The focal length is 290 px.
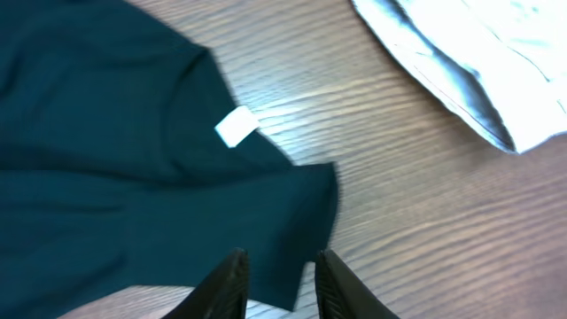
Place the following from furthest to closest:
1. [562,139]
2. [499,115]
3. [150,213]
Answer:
1. [562,139]
2. [150,213]
3. [499,115]

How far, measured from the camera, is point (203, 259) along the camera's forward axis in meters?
0.283

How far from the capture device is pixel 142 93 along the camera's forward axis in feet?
0.970

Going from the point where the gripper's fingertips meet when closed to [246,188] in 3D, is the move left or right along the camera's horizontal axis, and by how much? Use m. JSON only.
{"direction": "left", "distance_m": 0.034}

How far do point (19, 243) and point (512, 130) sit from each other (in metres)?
0.450

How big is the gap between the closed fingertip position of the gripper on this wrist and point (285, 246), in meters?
0.200

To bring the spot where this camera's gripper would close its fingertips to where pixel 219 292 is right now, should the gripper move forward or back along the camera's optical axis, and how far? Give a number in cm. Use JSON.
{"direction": "back", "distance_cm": 3.1}

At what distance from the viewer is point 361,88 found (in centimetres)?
30.4

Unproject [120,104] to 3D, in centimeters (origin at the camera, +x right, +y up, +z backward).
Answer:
(-16.6, 5.6, -29.4)

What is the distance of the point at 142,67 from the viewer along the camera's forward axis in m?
0.298

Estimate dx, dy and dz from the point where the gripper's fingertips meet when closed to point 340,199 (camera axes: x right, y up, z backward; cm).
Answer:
(6.1, -0.7, -19.8)

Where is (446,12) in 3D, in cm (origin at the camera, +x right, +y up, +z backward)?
(14.5, 12.7, -24.9)

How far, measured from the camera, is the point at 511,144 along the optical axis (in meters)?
0.235

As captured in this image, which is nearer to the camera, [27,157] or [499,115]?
[499,115]

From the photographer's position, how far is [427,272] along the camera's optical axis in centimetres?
28.9

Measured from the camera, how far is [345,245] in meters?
0.289

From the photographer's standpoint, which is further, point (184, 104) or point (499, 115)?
point (184, 104)

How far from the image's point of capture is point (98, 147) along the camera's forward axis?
28.9cm

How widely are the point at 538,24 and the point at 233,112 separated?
26.8 centimetres

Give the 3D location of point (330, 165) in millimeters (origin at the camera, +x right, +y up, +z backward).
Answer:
(50, -7, -295)

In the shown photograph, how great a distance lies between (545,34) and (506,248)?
204 millimetres

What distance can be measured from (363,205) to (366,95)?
4.53 inches

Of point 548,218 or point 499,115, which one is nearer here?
point 499,115

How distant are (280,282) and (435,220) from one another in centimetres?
17.0

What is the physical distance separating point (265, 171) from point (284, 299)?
0.419ft

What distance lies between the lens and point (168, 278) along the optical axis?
281 millimetres

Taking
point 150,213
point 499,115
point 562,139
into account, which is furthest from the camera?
point 562,139
